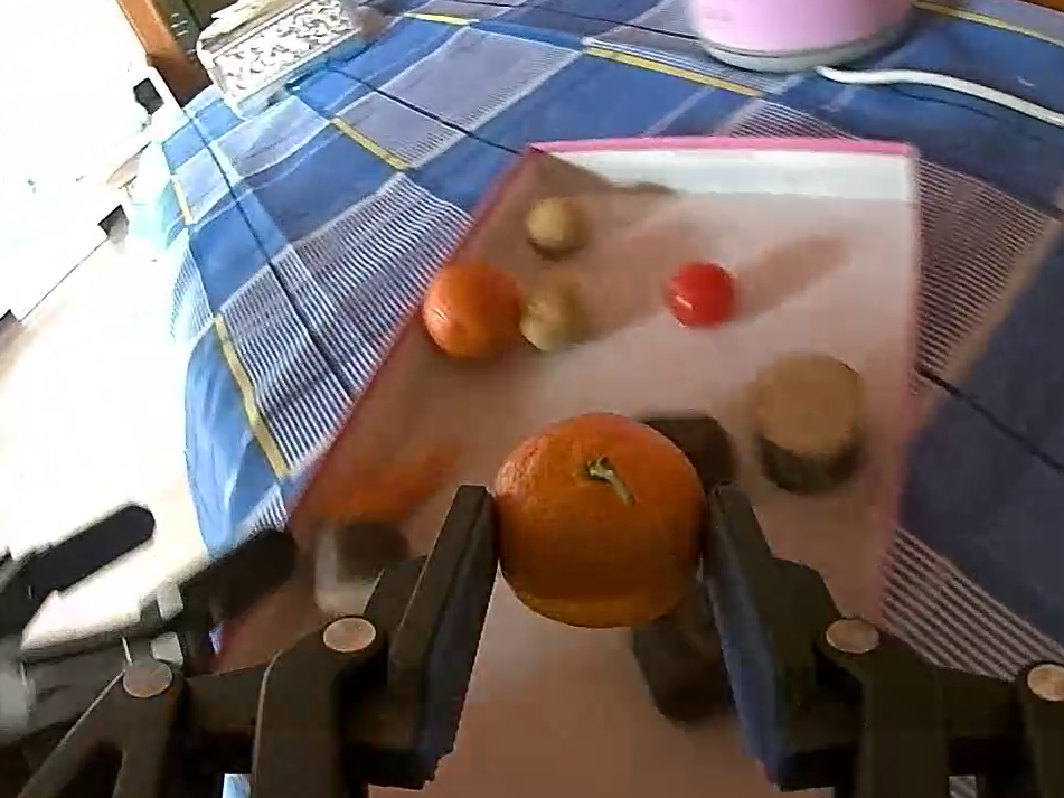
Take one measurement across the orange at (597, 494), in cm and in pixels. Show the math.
Physical span ~ 3.8 cm
Edge pixels: (590, 413), (609, 626)
Apparent span = sqrt((609 - 590)**2 + (626 - 413)**2) = 214 px
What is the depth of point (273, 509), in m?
0.262
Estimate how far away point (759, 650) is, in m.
0.076
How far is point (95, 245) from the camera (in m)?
2.090
